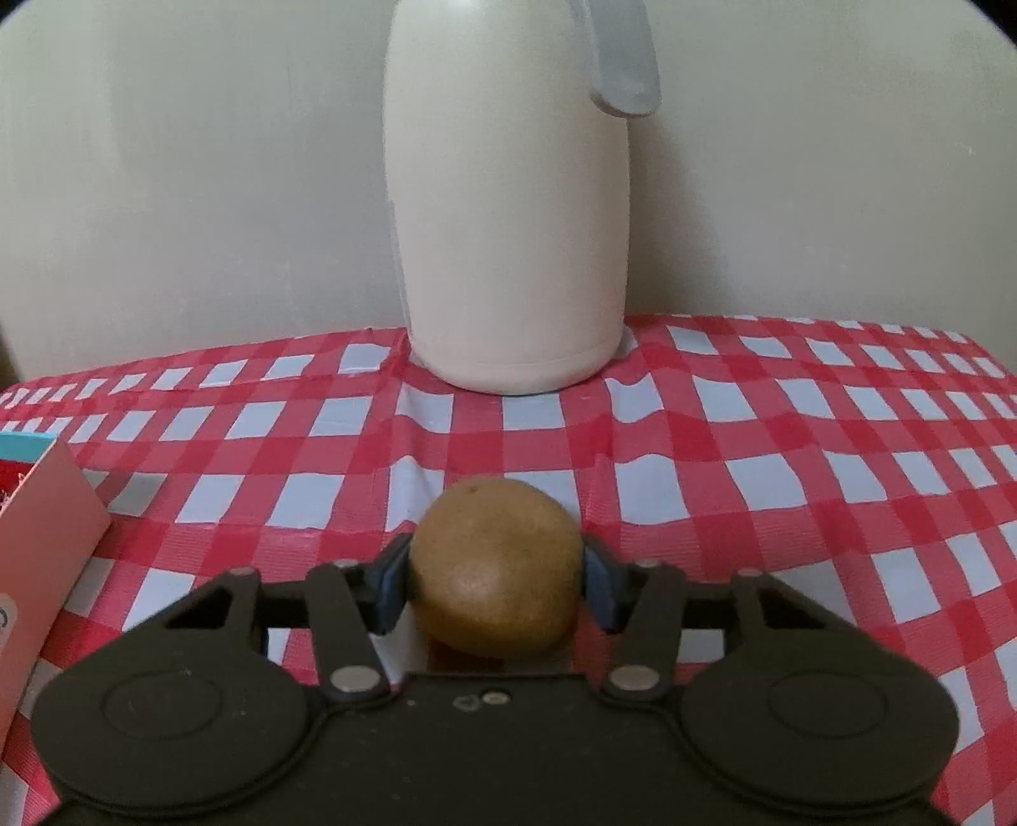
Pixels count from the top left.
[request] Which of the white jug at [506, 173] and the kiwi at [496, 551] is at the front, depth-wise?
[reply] the kiwi
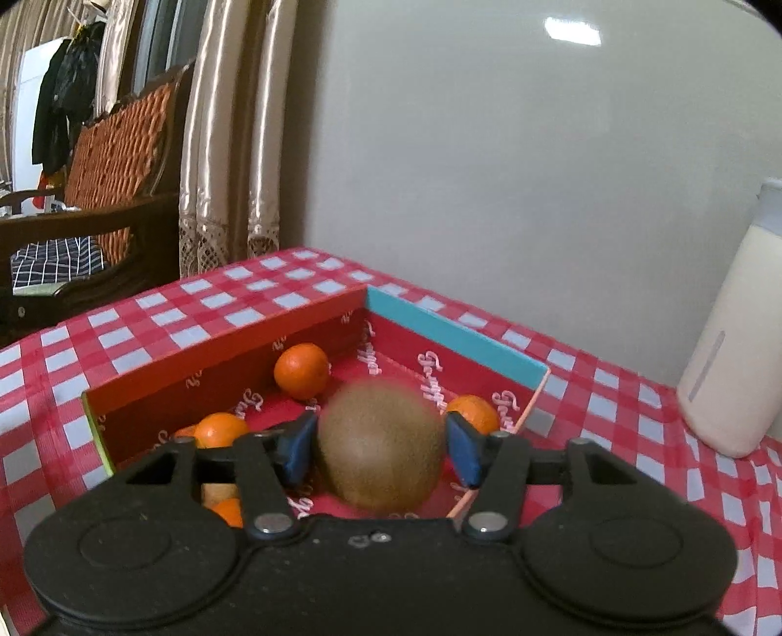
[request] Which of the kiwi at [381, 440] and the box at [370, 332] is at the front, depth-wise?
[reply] the kiwi
